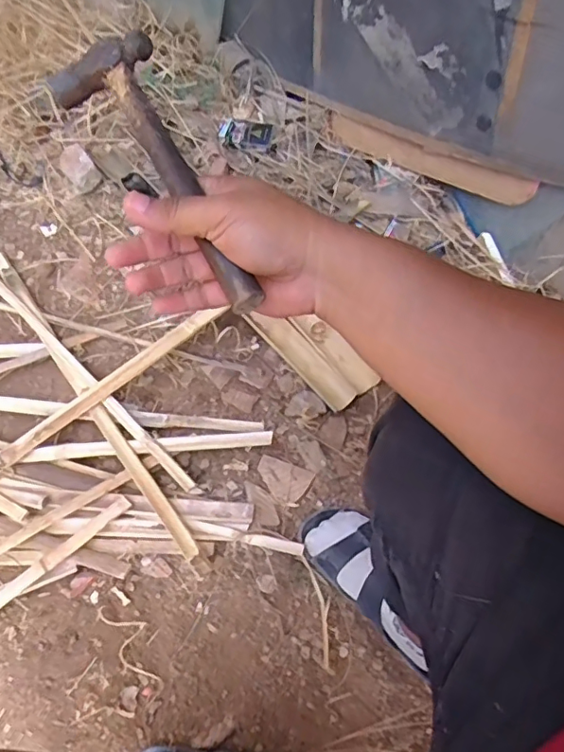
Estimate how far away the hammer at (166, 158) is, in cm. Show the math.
Edges: (114, 37), (236, 311)
True size parallel to the image plane ≈ 19.9 cm
Size in pixels = √((236 - 114)² + (311 - 37)²) = 300 px
Focal length ≈ 540 px
Depth = focal length · true size / size in pixels = 540 · 19.9 / 300 = 35.8 cm
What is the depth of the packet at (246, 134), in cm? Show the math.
Edges: (218, 130), (273, 139)
True size parallel to the image plane ≈ 11.2 cm
Size in pixels = √((273 - 218)² + (139 - 130)²) = 56 px
Depth = focal length · true size / size in pixels = 540 · 11.2 / 56 = 108.0 cm
